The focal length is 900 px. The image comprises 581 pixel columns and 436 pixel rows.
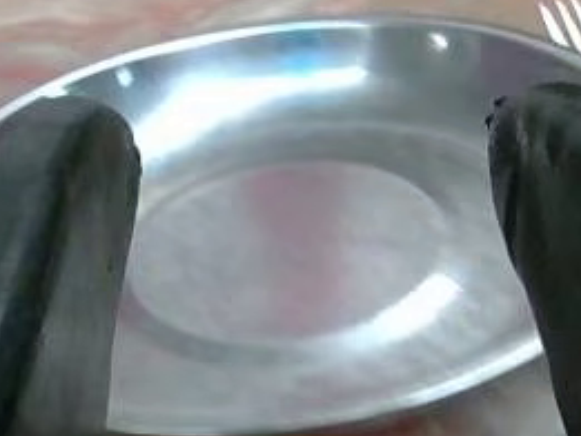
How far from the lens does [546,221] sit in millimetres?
87

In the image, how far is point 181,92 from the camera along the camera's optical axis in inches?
11.27

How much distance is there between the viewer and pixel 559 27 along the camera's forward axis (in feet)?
1.201

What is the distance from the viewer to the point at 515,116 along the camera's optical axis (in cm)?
9.7

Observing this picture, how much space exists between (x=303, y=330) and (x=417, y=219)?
0.051 metres

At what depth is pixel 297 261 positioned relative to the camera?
0.230 metres

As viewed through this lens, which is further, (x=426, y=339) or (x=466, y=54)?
(x=466, y=54)

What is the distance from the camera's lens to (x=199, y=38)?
0.288 metres

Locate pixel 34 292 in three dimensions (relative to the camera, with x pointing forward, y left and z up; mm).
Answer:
(62, 18, -5)

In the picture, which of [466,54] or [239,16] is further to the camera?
[239,16]

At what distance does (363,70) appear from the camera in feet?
0.928

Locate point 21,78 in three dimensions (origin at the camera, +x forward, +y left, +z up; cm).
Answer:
(38.5, 11.3, 5.8)

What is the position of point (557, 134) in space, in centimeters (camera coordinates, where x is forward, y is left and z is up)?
(8.5, -2.5, 0.8)

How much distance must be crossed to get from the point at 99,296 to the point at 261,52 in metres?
0.219

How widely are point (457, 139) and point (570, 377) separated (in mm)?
183

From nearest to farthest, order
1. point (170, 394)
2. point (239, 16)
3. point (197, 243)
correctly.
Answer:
1. point (170, 394)
2. point (197, 243)
3. point (239, 16)

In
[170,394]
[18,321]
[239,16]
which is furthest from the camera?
[239,16]

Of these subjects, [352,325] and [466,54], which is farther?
[466,54]

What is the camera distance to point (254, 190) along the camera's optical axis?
26.2 cm

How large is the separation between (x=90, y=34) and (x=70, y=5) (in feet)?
0.212

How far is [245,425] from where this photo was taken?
0.163m

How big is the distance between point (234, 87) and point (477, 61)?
0.076 m
